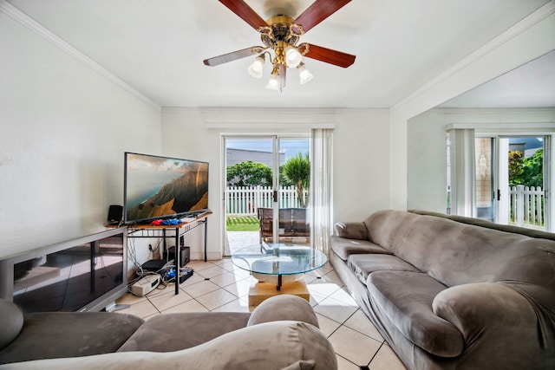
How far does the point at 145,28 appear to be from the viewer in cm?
152

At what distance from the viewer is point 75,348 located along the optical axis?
930 millimetres

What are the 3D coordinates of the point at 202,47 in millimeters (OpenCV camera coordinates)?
(-635, -1167, 1736)

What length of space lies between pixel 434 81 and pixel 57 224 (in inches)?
151

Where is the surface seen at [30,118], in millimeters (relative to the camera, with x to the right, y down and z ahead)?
(-1756, -475, 1460)

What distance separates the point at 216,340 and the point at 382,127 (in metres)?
3.53

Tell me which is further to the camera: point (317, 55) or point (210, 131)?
point (210, 131)

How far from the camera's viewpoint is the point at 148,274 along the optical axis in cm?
248

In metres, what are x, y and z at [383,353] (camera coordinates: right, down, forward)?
(0.76, 1.20, 1.46)

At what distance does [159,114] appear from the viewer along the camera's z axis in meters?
3.12

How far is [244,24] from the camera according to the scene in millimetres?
1484

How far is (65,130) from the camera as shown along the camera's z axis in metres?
1.71

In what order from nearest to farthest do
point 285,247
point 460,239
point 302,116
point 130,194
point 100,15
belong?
point 100,15 < point 460,239 < point 130,194 < point 285,247 < point 302,116

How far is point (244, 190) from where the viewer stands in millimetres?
3494

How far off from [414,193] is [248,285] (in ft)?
7.99

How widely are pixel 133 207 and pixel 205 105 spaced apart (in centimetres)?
176

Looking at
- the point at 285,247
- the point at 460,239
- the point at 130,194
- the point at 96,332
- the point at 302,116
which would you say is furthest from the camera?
the point at 302,116

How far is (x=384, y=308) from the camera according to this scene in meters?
1.44

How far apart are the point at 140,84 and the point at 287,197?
2.47 metres

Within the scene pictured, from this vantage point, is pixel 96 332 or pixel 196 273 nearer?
pixel 96 332

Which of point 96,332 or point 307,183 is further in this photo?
point 307,183

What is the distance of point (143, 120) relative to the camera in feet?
9.04

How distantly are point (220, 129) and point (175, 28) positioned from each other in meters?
1.74
